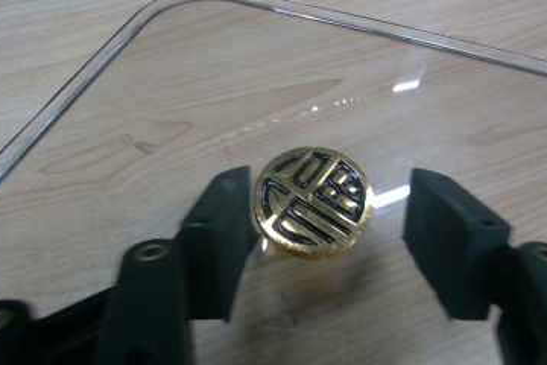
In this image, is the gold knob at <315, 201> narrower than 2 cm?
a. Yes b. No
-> b. No
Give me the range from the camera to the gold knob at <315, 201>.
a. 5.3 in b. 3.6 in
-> b. 3.6 in
